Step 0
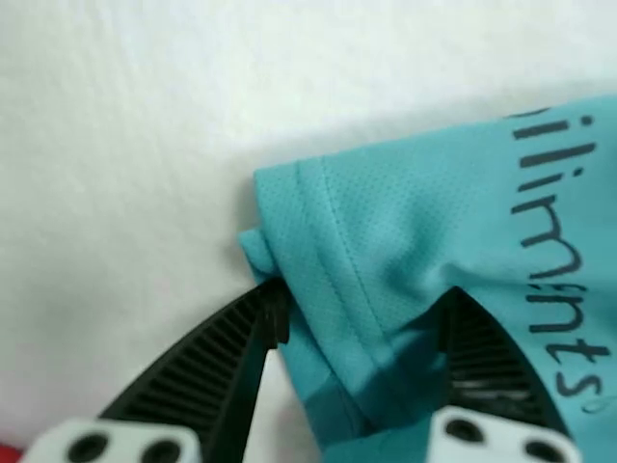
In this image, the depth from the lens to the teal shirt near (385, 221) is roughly 100 millimetres.
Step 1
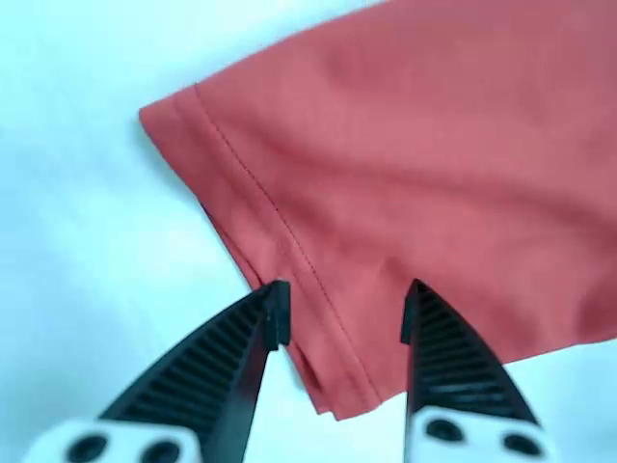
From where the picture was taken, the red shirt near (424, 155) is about 146 millimetres away.
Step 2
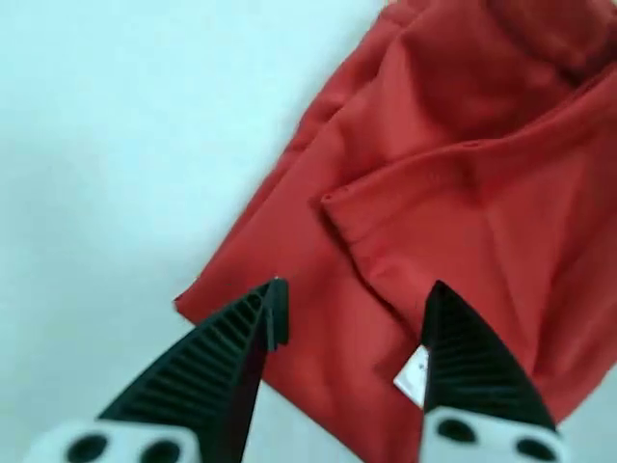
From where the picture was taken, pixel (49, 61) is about 195 millimetres away.
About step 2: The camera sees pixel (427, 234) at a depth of 178 millimetres.
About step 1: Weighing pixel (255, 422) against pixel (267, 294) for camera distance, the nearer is pixel (267, 294).
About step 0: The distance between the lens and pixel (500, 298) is 113 millimetres.
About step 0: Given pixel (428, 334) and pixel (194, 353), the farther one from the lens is pixel (428, 334).
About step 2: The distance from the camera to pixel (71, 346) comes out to 215 millimetres.
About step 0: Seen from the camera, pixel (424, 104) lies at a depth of 116 millimetres.
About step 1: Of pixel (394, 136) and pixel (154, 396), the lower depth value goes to pixel (154, 396).
